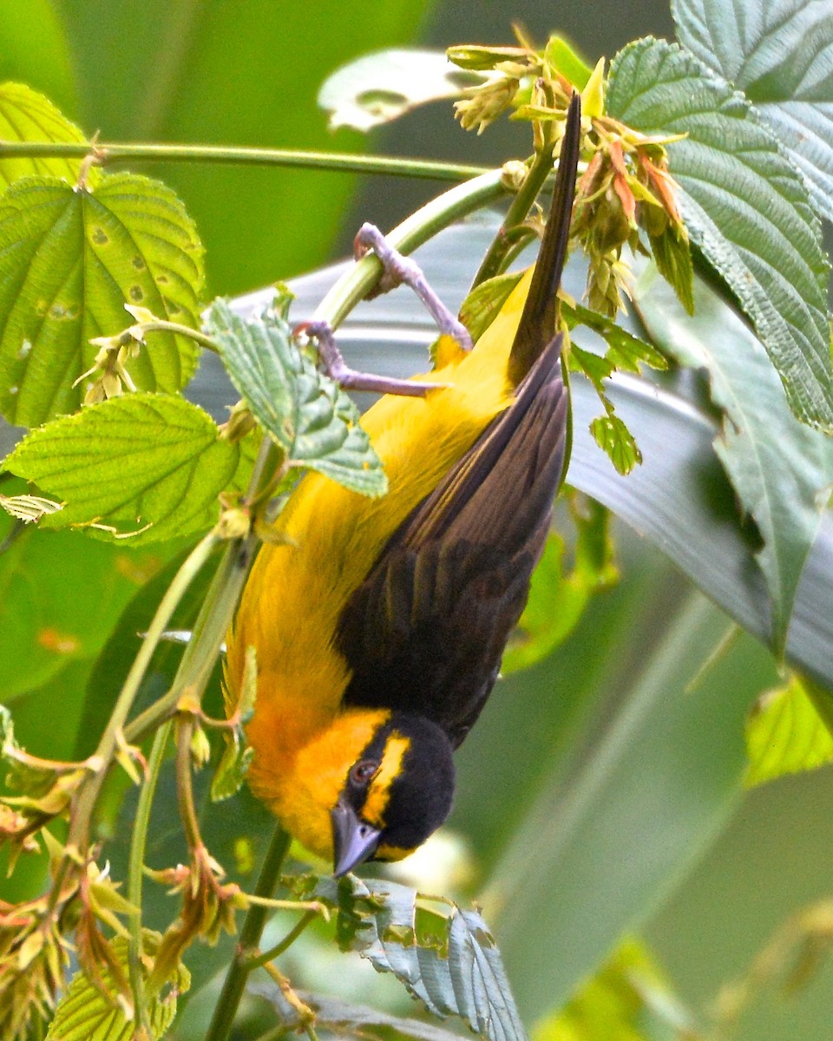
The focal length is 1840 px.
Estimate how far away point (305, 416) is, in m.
0.33
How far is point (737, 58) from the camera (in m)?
0.44
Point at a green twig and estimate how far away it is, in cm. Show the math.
Position in the image: (136, 873)
Opposite edges: (140, 1029), (167, 723)
Size in the image = sqrt((167 - 140)^2 + (1029 - 723)^2) = 307 px
Physical size ≈ 5.4 cm
Depth = focal length * physical size / size in the image = 1840 * 5.4 / 307 = 32.4 cm
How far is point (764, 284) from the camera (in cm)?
40.2
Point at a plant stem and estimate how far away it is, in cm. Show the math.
Position in the image: (134, 688)
Opposite edges: (68, 841), (212, 532)
Size in the image = sqrt((212 - 68)^2 + (841 - 532)^2) = 341 px
Physical size ≈ 5.8 cm
Depth = focal length * physical size / size in the image = 1840 * 5.8 / 341 = 31.3 cm
